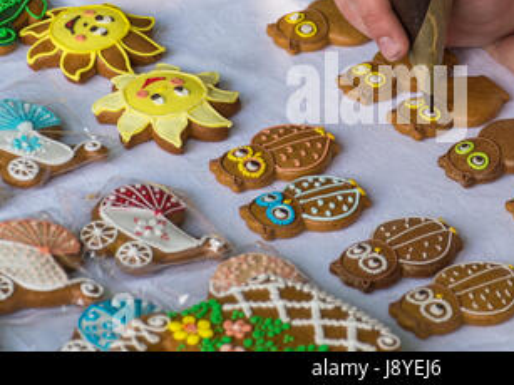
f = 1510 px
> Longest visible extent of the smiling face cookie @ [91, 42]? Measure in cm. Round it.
Approximately 8 cm
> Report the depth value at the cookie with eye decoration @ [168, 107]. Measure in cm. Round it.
Approximately 83 cm
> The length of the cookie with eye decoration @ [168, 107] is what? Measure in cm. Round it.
Approximately 8 cm
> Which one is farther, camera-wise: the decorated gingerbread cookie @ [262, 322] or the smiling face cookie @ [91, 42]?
The smiling face cookie
